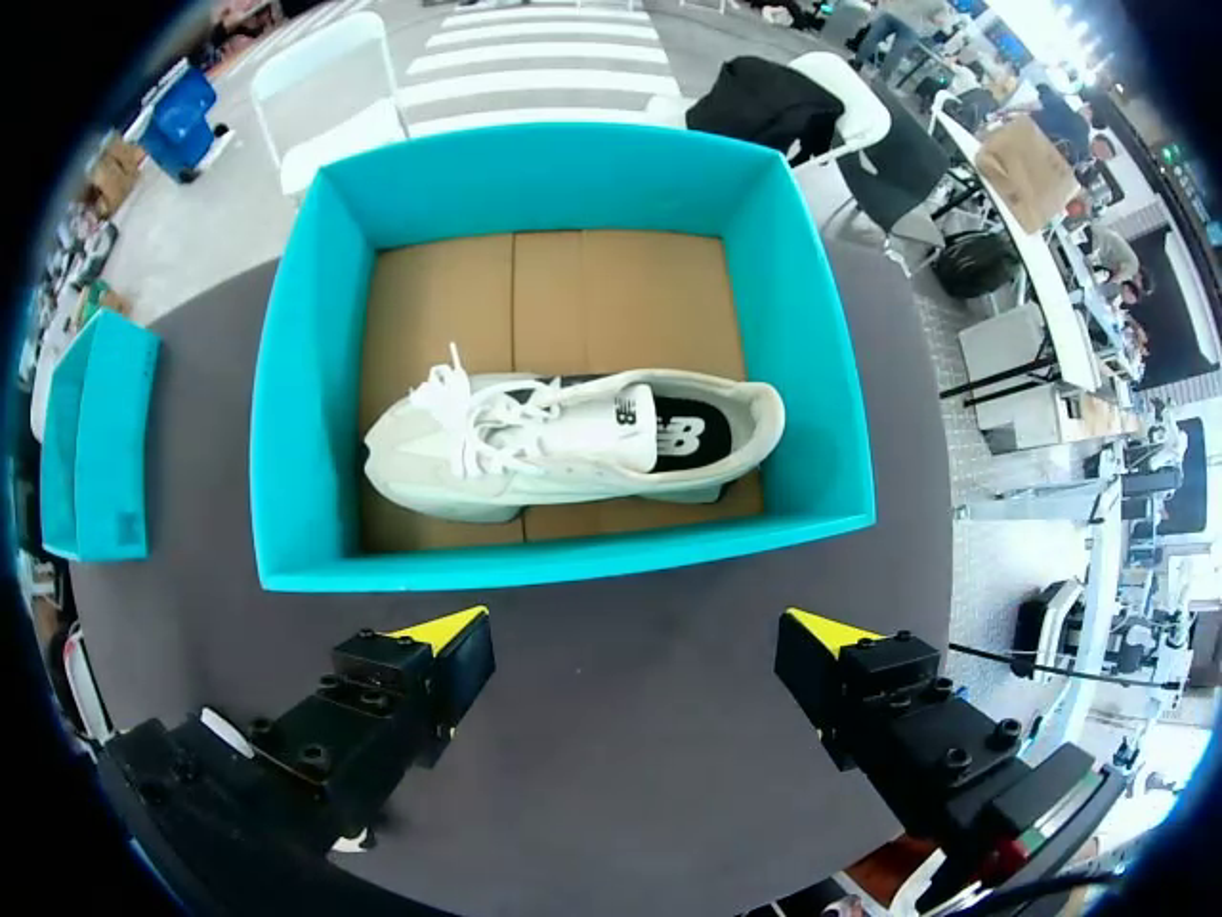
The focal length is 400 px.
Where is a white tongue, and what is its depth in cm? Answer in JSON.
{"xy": [613, 428], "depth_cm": 22.6}
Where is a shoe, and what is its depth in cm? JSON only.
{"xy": [478, 447], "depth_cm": 22.2}
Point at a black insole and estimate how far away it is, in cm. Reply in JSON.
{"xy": [694, 430], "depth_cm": 27.5}
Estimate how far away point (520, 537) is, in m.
0.308
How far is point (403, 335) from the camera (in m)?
0.297
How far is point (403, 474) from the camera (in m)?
0.234
